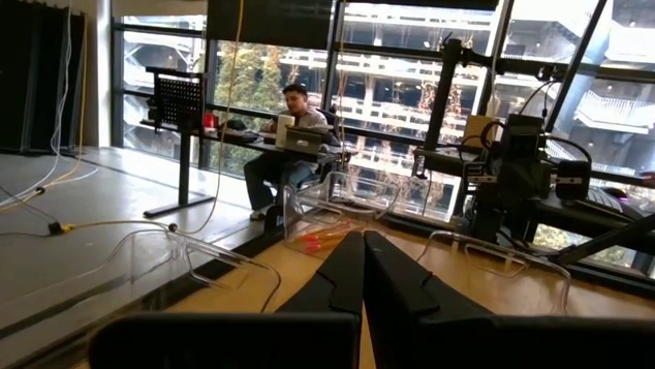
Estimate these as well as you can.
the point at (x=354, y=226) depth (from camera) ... 754 millimeters
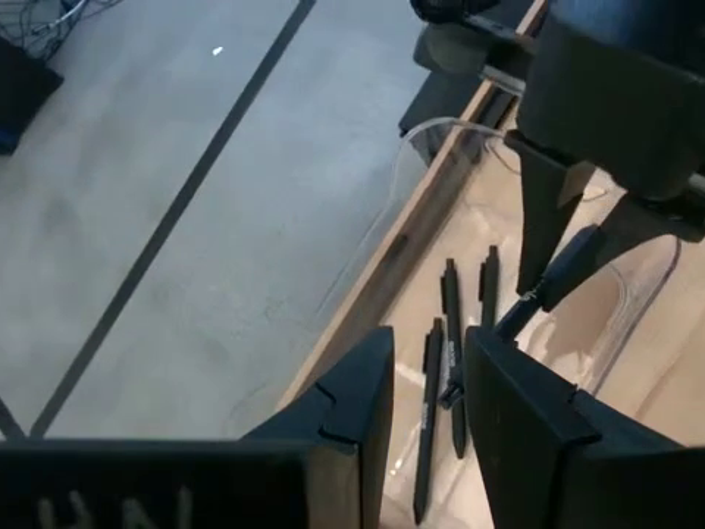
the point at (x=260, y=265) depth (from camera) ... 1493 millimeters
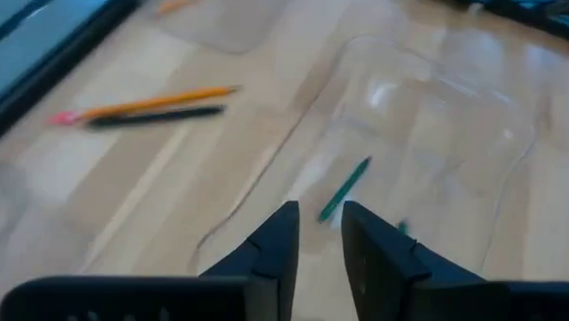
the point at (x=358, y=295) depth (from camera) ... 86 millimeters
